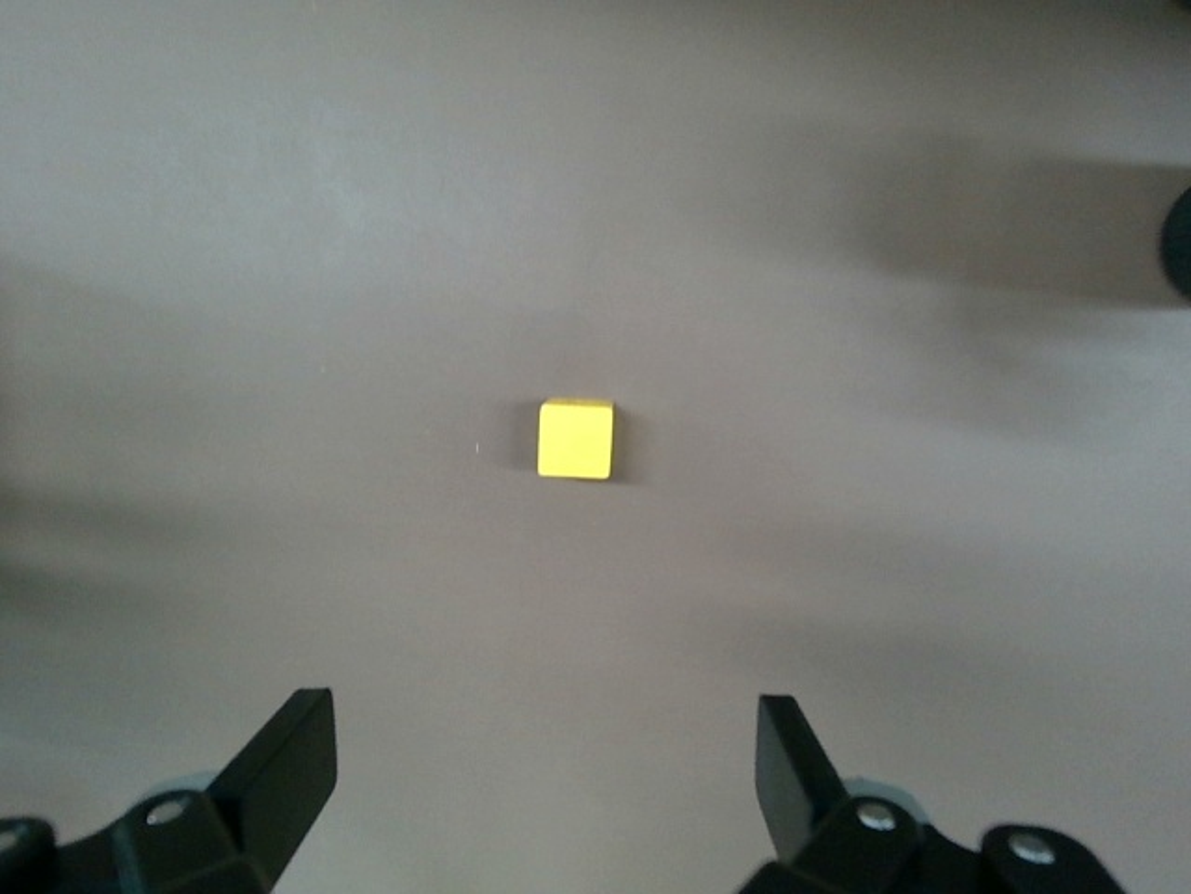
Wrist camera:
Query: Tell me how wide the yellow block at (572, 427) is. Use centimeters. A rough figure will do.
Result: About 5 cm.
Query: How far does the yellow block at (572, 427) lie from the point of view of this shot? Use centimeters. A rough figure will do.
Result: About 49 cm.
